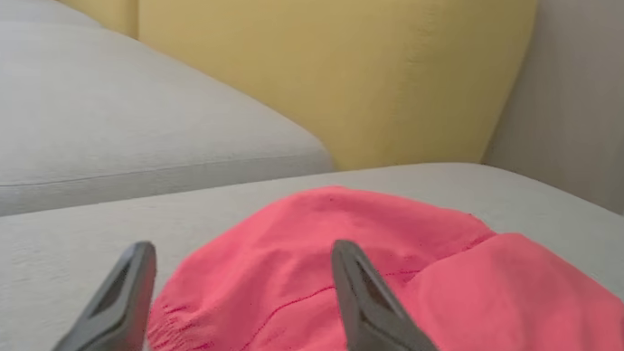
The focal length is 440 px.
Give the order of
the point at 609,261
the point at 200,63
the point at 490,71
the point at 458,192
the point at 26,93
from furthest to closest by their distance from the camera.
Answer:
1. the point at 200,63
2. the point at 490,71
3. the point at 26,93
4. the point at 458,192
5. the point at 609,261

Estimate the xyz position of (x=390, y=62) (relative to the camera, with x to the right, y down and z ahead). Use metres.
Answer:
(0.114, -0.167, 0.708)

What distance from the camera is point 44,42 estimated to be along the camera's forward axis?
937 millimetres

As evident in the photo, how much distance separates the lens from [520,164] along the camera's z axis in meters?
0.889

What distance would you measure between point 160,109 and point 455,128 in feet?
1.574

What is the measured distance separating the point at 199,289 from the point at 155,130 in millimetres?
424

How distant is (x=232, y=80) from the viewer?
101.5cm

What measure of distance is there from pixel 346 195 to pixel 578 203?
1.370 ft

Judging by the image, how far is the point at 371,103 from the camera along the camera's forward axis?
2.413ft

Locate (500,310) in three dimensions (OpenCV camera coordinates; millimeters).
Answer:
(91, 66, 223)

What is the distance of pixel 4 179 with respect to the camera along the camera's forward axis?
0.426 meters

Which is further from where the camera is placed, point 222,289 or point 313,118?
point 313,118

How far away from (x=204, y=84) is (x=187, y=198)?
1.783ft

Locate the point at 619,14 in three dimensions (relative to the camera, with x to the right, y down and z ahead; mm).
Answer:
(470, -246, 770)

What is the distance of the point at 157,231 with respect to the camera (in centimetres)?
30.8

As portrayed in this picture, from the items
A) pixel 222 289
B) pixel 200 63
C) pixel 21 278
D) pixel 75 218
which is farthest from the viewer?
pixel 200 63

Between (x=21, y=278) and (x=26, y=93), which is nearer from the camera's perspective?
(x=21, y=278)

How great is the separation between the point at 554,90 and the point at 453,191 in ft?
1.496

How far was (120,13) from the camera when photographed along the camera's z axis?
1.513 m

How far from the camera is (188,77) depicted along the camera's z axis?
899mm

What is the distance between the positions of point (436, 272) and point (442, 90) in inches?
21.18

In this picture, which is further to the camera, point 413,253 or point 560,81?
point 560,81

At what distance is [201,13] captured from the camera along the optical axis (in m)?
1.114
